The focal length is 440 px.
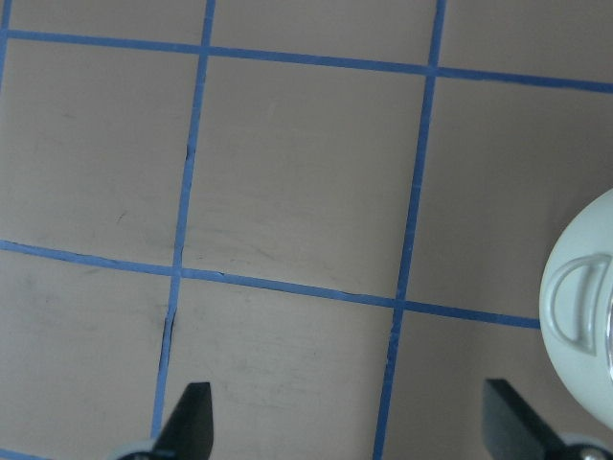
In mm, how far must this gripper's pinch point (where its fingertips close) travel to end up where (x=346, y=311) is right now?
303

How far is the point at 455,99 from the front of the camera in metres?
0.445

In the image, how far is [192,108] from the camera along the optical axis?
0.476 meters

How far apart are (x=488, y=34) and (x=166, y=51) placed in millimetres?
334

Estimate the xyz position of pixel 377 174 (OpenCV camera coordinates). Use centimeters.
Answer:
(7.1, -5.8, 45.5)

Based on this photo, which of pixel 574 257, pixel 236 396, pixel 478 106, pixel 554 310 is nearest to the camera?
pixel 554 310

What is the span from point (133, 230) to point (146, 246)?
0.074 feet

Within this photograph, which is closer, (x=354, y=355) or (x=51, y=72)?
(x=354, y=355)

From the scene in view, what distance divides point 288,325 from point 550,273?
0.845 ft

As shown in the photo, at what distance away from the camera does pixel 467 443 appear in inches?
17.69

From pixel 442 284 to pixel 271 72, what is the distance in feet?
0.921

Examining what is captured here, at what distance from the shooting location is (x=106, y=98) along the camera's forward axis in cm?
48.7

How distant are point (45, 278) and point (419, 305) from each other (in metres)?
0.412

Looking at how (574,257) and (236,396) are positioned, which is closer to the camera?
(574,257)

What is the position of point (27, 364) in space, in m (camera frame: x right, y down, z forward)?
(-0.320, 0.151, 0.503)

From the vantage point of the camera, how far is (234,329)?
1.558ft

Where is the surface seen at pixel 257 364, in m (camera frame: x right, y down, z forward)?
(-0.055, 0.141, 0.473)

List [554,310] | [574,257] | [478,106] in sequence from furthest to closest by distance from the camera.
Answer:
[478,106] > [574,257] > [554,310]

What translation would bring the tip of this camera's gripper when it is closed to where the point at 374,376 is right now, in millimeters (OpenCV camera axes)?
(55, 92, 299)

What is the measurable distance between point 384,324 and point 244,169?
0.218 m

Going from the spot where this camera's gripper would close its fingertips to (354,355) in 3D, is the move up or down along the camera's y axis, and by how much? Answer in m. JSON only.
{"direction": "down", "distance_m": 0.070}

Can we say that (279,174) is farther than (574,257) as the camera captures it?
Yes

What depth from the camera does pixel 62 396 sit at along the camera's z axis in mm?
499

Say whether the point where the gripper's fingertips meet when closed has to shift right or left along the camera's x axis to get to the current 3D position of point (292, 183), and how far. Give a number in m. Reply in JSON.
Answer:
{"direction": "left", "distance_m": 0.030}

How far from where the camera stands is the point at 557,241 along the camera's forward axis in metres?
0.417

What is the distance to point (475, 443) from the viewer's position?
1.472 feet

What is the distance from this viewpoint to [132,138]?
484 mm
